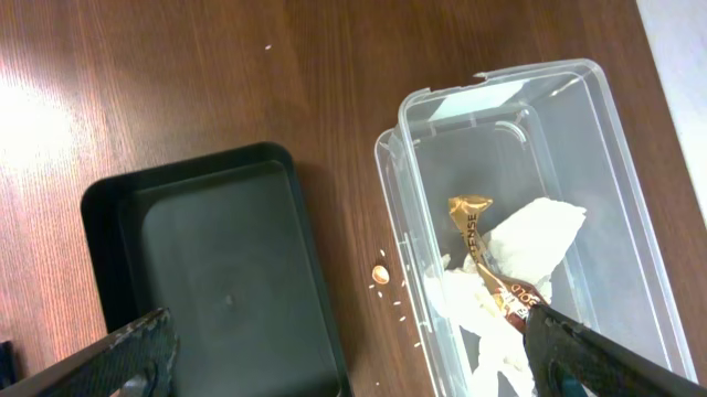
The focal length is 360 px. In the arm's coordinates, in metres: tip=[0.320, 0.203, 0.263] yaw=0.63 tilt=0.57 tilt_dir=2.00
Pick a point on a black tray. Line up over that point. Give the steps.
Black tray: pixel (197, 225)
Going straight down, the gripper lands at: (319, 261)
Offset right in the picture ~ -0.120 m
Offset up in the picture ~ 0.033 m
Picture right, in the arm's axes = (cos(yaw), sin(yaw)) = (cos(0.63), sin(0.63)) = (0.808, 0.589)
Picture up, in the arm's axes = (-sin(yaw), cos(yaw)) = (-0.589, 0.808)
Move = offset right * picture right + offset up * picture up = -0.120 * (0.808, 0.589) + 0.033 * (-0.589, 0.808) = (-0.116, -0.044) m
Target = tip + move = (0.320, 0.203) + (-0.116, -0.044) = (0.204, 0.159) m
Distance to move = sqrt((-0.116)**2 + (-0.044)**2) = 0.124 m
Already lined up (within 0.02 m)? 0.124 >= 0.02, so no
